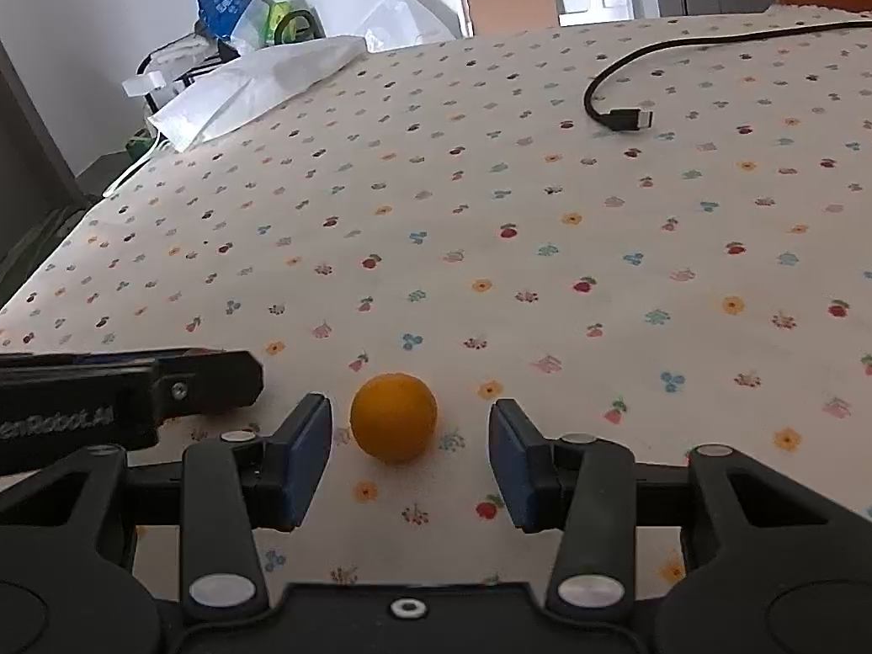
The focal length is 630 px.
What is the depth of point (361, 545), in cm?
15.7
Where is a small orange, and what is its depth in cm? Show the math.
Location: (394, 417)
Endpoints: (384, 464), (402, 374)
Span in pixels = sqrt((402 - 384)^2 + (464 - 374)^2) = 92 px
Actual span: about 2.6 cm
Distance from the camera = focal length * actual span / span in pixels = 630 * 2.6 / 92 = 17.8 cm
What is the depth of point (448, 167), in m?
0.301
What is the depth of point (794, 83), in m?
0.272
